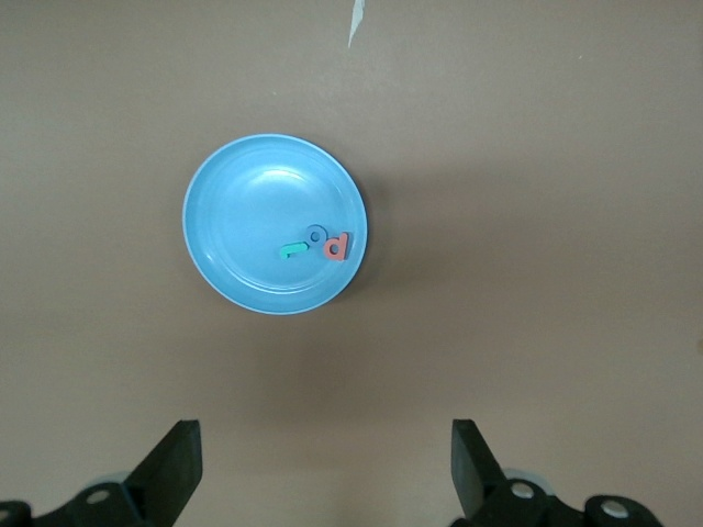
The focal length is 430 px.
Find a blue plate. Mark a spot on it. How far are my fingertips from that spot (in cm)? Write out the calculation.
Where the fingertips would meet: pixel (328, 429), depth ≈ 16.4 cm
Blue plate: pixel (275, 213), depth ≈ 47.1 cm
Forward = object depth − fingertip depth = 47.1 − 16.4 = 30.7 cm
Right of the fingertips ≈ -7.8 cm
Down from the fingertips ≈ -12.3 cm
Distance = √(forward² + right² + down²) = √(30.7² + (-7.8)² + (-12.3)²) = 34.0 cm
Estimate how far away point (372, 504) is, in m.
0.598
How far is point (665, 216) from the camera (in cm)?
46.9
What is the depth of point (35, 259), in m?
0.497
